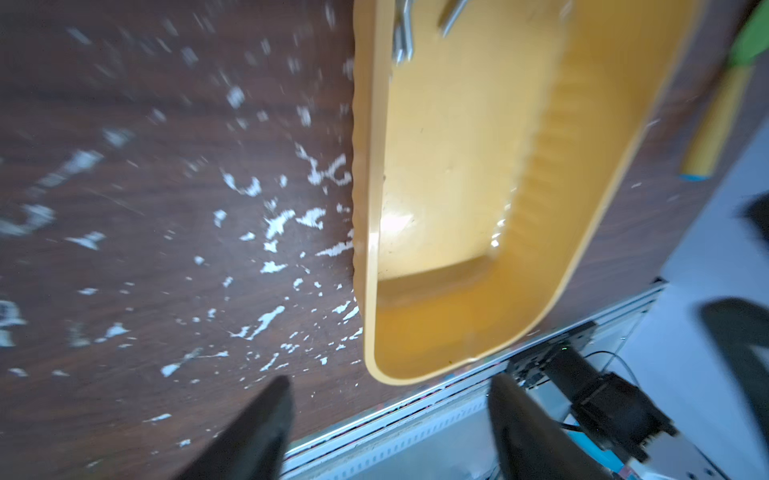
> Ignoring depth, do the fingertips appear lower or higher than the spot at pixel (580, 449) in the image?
The fingertips are higher in the image.
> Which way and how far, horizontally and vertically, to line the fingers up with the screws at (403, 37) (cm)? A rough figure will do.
In the wrist camera view, aligning the jaws with the screws at (403, 37) takes a move of 1 centimetre right and 11 centimetres up.
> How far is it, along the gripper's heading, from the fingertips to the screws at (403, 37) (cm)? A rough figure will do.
The forward offset of the screws at (403, 37) from the gripper's fingertips along the gripper's pointing direction is 11 centimetres.
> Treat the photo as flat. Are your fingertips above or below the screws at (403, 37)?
The fingertips appear below the screws at (403, 37) in the photo.
